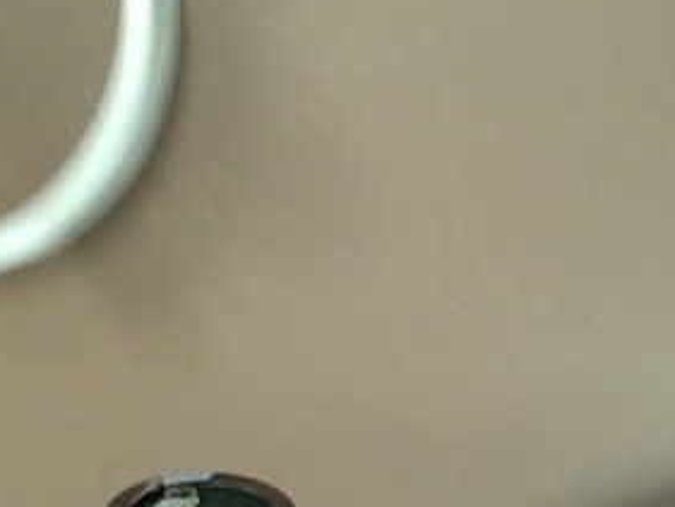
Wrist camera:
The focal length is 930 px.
distance from camera to the spot at pixel [351, 479] (inches): 11.8
depth to the spot at pixel [508, 99] (inches): 11.1
the spot at pixel [263, 236] depth from viewpoint (inches): 11.7
range to the spot at pixel [166, 436] (inches): 12.1
range to the spot at pixel [142, 32] (inches): 10.6
